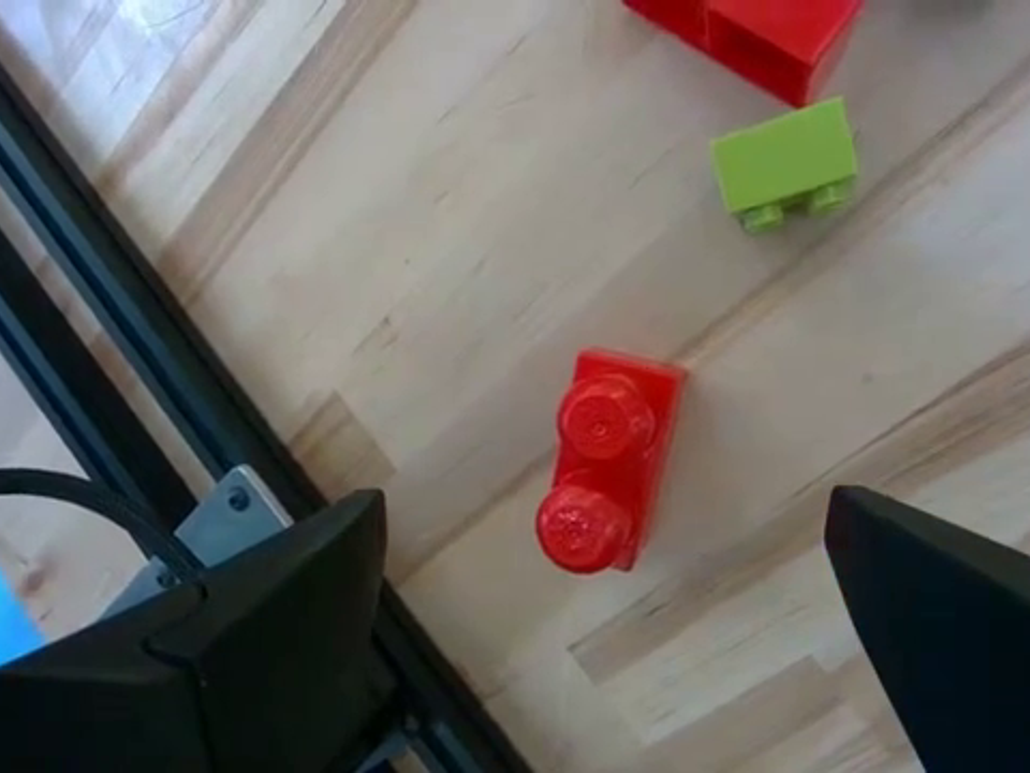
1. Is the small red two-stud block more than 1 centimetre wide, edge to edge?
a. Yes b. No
a
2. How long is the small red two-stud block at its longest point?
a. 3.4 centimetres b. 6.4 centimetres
b
